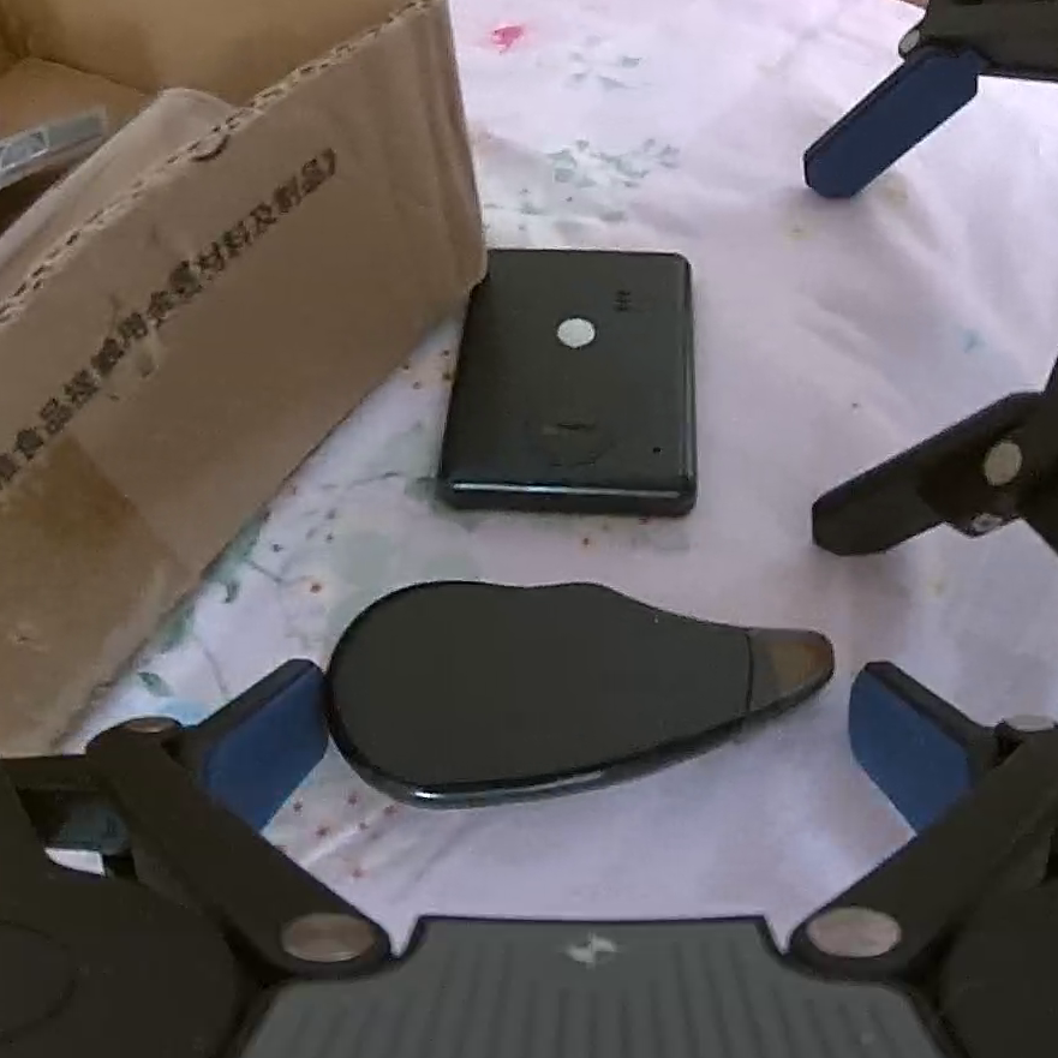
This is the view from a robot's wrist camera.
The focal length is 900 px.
From this photo, how wide is the black case in cm? Tell me briefly. Answer: roughly 4.8 cm
Work out how far the black case located at x=550, y=426 is from the cardboard box located at x=76, y=464. Give it in cm. Tell me briefly. Answer: 8.9 cm
Given the cardboard box located at x=76, y=464 and the black case, return the one farther from the camera. Answer in a sentence. Answer: I think the black case.
